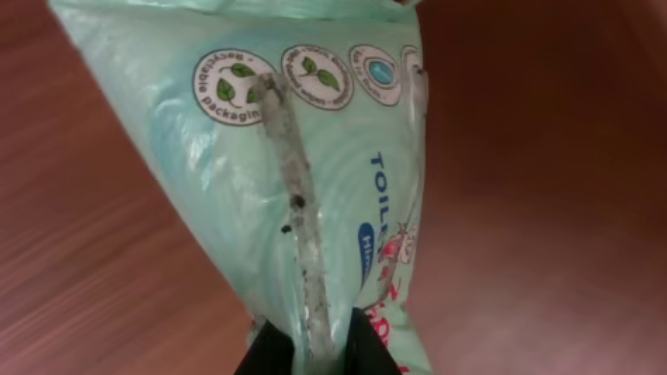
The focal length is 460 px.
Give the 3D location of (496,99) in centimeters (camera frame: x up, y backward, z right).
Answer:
(6.4, -32.8, 11.8)

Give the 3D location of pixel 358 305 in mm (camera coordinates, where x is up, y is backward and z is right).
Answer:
(-23, -89, 5)

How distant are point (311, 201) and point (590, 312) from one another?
0.34 metres

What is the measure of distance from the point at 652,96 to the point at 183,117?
0.42 metres

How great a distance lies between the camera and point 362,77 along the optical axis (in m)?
0.11

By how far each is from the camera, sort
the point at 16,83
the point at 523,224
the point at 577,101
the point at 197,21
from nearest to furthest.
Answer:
the point at 197,21
the point at 16,83
the point at 523,224
the point at 577,101

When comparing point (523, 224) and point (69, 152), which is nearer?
point (69, 152)

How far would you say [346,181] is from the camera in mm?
94

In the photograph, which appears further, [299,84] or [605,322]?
[605,322]

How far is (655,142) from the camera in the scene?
1.238ft

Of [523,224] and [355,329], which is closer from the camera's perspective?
[355,329]

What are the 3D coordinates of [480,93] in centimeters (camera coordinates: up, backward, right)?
(6.7, -32.4, 10.5)

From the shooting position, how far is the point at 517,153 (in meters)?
0.33

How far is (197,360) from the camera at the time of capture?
254 millimetres

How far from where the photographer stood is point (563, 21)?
1.159 ft

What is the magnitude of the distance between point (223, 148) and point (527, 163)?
0.965ft

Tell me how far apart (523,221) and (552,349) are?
93 mm

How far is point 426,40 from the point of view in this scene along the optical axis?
31.2 cm

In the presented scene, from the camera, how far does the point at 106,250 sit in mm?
241

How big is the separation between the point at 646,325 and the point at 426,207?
212 millimetres

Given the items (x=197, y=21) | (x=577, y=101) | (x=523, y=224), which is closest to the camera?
(x=197, y=21)

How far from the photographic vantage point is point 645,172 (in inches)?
14.65
